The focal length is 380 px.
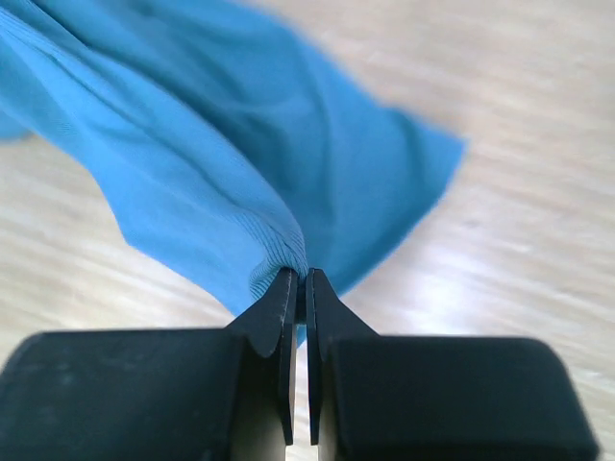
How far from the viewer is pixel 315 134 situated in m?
0.251

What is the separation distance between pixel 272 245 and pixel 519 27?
9.22 inches

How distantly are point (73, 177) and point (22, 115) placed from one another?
0.052 m

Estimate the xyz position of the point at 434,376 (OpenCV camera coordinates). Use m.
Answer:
(0.011, 0.012, 0.032)

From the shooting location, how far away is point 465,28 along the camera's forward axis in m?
0.253

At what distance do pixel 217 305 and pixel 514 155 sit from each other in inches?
9.34

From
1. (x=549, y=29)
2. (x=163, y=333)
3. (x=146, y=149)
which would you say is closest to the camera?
(x=163, y=333)

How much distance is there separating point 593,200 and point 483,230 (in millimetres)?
74

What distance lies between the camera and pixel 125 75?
0.765 feet

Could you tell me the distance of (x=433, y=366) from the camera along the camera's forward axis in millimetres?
32

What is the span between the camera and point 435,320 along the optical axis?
268 millimetres

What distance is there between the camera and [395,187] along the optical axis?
0.256 m

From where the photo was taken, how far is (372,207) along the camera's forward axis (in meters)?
0.257

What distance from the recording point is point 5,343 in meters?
0.304

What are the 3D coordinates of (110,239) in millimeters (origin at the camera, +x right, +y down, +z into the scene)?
(-153, 7, 289)

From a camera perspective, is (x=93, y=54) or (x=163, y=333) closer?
(x=163, y=333)

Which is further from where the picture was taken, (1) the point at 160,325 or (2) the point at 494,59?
(1) the point at 160,325
